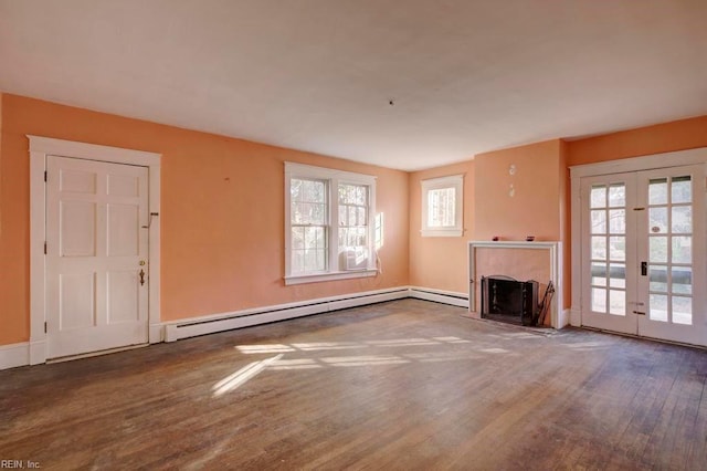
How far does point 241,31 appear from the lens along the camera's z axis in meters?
2.36

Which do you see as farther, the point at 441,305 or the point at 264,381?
the point at 441,305

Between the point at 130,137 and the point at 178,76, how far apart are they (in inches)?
59.0

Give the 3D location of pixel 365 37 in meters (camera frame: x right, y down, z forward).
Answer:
(0.08, -1.35, 2.41)

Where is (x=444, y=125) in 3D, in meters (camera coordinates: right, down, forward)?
(1.10, -1.33, 4.27)

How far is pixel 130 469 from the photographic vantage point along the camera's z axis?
1942 mm

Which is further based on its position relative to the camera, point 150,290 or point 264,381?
point 150,290

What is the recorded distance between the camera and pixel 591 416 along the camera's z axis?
2520 millimetres

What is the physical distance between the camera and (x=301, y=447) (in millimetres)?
2154

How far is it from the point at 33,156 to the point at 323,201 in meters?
3.64

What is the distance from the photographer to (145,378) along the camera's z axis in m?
3.17

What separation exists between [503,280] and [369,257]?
2332 mm

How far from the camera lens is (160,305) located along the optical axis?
13.9 feet

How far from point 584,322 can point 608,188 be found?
1.85m

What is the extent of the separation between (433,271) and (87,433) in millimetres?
5601

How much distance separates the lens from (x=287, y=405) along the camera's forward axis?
2686 mm

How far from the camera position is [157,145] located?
4.24m

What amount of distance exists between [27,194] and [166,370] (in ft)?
7.27

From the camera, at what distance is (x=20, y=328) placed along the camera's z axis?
3432mm

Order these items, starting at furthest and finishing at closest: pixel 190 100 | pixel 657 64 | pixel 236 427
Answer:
pixel 190 100, pixel 657 64, pixel 236 427

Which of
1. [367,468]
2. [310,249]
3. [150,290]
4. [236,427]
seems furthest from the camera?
[310,249]

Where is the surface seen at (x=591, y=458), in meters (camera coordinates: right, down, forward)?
(1.38, 1.29, 2.05)

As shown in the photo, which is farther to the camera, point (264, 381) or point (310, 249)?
point (310, 249)
